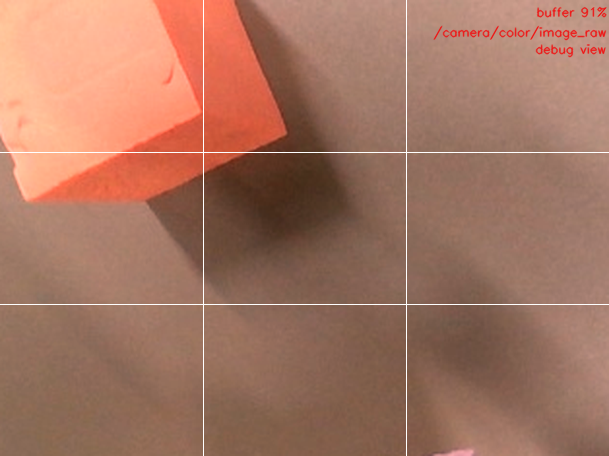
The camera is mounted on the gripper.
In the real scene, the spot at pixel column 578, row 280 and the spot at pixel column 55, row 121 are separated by 16 centimeters, point to point.
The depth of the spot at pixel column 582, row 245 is 22 centimeters.
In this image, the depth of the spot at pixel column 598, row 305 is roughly 21 centimeters.
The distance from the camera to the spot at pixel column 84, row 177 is 22 centimeters.
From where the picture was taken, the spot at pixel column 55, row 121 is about 21 centimeters away.
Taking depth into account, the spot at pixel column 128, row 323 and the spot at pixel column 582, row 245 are 16 centimeters apart.
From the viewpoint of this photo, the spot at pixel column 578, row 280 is 22 centimeters away.
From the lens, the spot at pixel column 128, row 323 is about 27 centimeters away.
